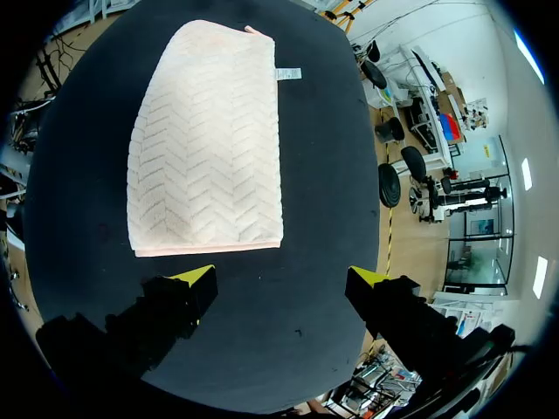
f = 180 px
How much farther from the viewer is the point at (393, 255) than the point at (365, 264)? (in cm) Leave out the unit.
132.3
How far away from the viewer does the point at (326, 271) sit? (in cm) Leave out the unit.
28.0
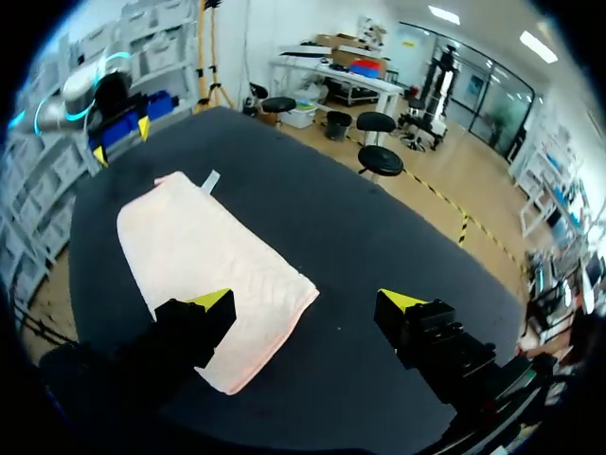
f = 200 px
How far away from the viewer does the point at (249, 211) sit? (in cm) Leave out the unit.
33.6
